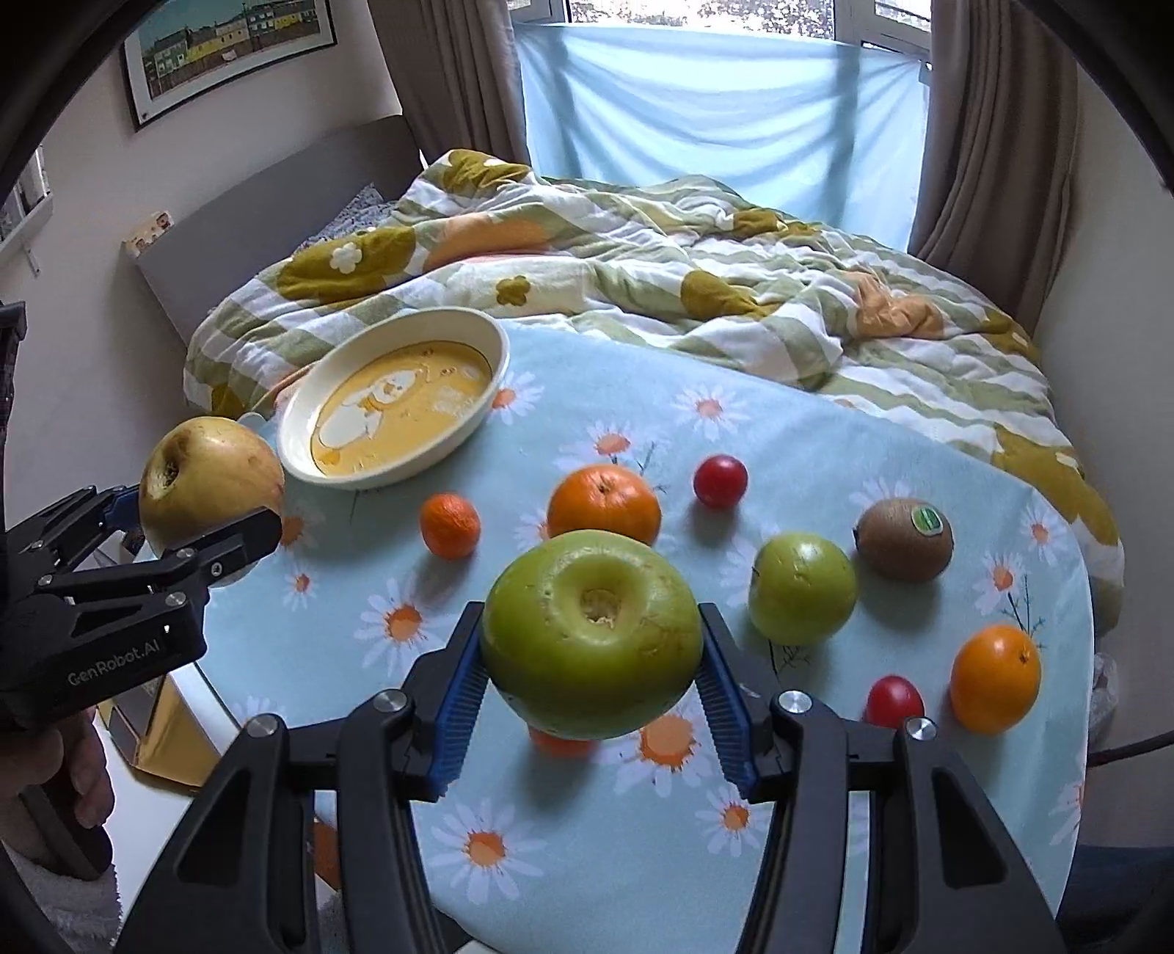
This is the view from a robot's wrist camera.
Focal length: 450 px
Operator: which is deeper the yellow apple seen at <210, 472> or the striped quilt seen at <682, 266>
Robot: I'd go with the striped quilt.
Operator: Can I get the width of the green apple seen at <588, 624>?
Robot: Roughly 48 mm.
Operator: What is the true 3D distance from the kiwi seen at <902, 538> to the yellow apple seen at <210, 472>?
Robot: About 319 mm, straight-line.
